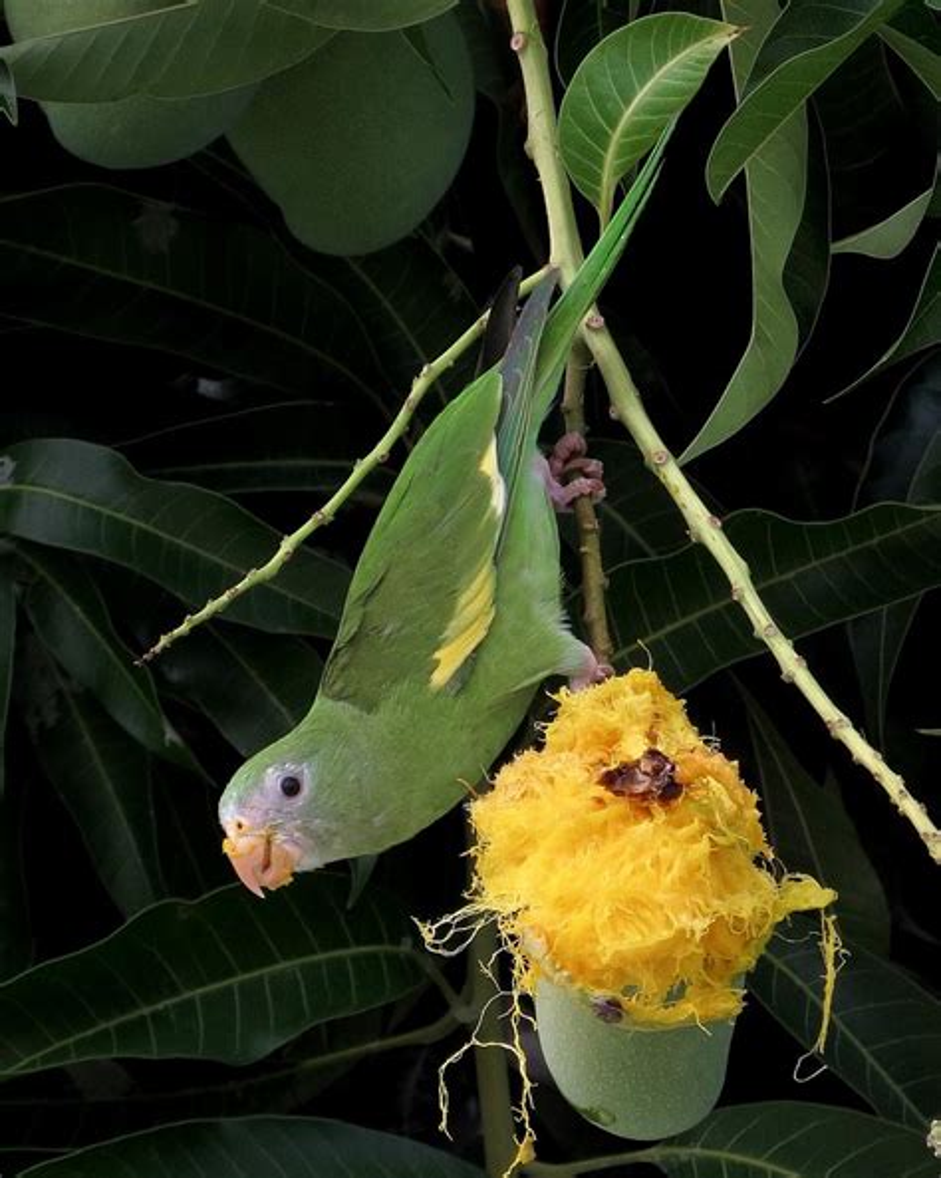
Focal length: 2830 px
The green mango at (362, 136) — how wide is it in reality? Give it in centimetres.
7.0 cm
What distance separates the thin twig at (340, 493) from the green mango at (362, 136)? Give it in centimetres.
14.7 cm
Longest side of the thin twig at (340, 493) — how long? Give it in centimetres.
13.9 cm
